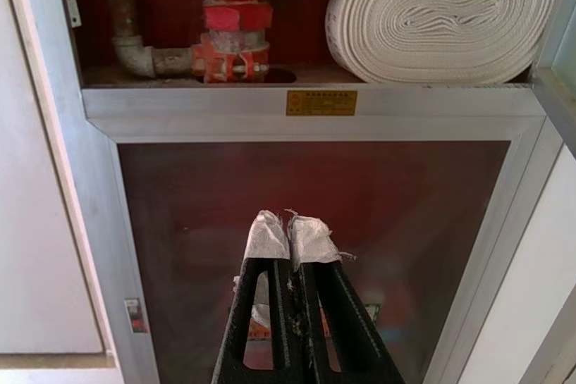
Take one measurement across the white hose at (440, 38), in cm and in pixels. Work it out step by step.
Physical span ≈ 25.5 cm
Opposite edges: (328, 38), (538, 38)
Span in the image = 538 - 328 = 210 px
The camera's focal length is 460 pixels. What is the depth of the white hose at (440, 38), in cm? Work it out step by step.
Distance from the camera = focal length · physical span / span in the image = 460 · 25.5 / 210 = 55.9 cm
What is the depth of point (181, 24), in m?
0.630
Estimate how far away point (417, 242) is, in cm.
72.0
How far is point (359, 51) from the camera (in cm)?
57.0
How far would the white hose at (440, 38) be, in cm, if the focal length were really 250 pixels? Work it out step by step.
Distance from the camera = focal length · physical span / span in the image = 250 · 25.5 / 210 = 30.4 cm
